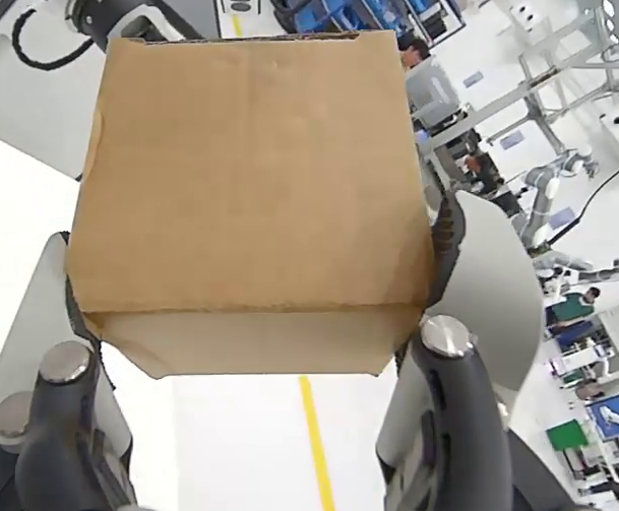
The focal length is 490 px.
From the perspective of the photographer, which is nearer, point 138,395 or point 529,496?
point 529,496

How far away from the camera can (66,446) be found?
7.3cm

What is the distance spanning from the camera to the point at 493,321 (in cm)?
9.0

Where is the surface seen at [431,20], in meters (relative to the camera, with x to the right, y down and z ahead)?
(1.243, -2.448, 5.015)

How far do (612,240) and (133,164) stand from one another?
6.351 meters

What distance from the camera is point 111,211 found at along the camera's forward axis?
0.104m

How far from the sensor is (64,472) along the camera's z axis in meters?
0.069

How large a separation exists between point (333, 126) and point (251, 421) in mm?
1978

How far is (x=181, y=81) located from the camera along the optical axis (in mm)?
118

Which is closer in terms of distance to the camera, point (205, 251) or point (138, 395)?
point (205, 251)

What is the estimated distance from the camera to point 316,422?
2322mm

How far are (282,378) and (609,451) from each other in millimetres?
6274

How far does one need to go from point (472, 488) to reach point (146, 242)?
0.245 ft

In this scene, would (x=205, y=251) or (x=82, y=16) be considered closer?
(x=205, y=251)

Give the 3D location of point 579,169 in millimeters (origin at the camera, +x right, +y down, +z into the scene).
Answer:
(2039, -652, 3731)

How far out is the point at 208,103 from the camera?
11.5 centimetres

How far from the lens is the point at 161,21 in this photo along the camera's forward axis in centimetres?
36.6

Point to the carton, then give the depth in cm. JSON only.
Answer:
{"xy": [252, 190], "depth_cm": 10.7}
